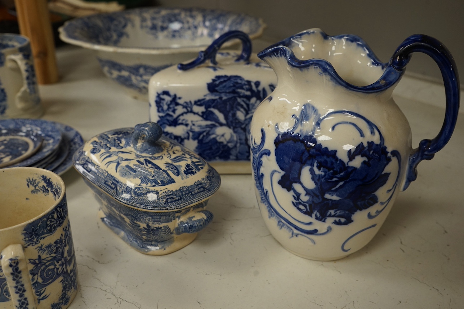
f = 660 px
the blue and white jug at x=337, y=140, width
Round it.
23 centimeters

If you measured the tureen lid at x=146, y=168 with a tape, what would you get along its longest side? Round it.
17 centimeters

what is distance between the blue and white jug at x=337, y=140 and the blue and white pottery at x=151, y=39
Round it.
70 centimeters

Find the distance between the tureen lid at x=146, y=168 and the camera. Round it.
74 centimeters

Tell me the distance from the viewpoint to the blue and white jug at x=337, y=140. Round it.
67 centimeters

